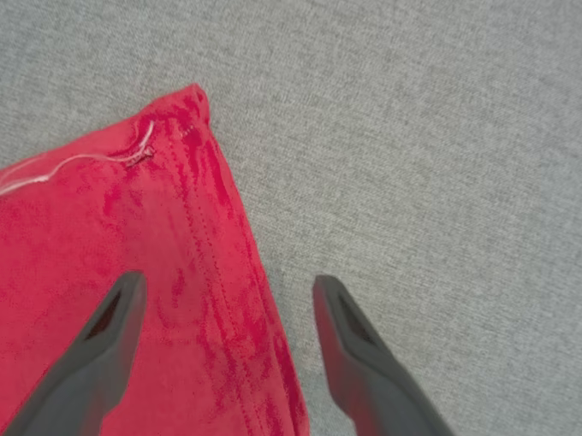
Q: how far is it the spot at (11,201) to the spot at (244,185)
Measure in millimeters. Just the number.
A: 86
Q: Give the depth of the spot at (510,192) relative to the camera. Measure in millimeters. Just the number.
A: 183
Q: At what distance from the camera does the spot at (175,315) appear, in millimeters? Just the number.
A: 149
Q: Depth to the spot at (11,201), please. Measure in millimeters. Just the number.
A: 137
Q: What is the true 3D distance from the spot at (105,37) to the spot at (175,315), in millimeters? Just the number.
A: 107
